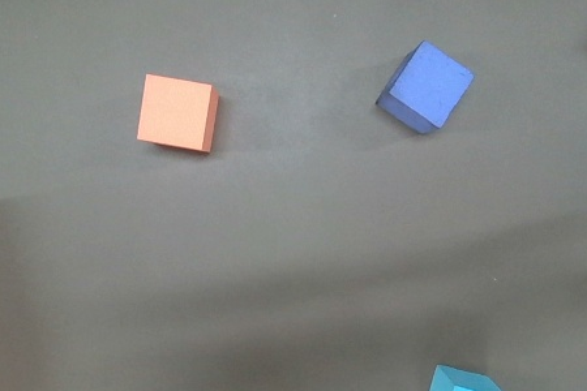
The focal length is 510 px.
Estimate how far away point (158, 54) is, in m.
0.51
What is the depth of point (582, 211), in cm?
53.8
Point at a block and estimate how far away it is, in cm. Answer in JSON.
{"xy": [431, 81], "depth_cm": 45.9}
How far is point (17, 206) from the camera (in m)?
0.52
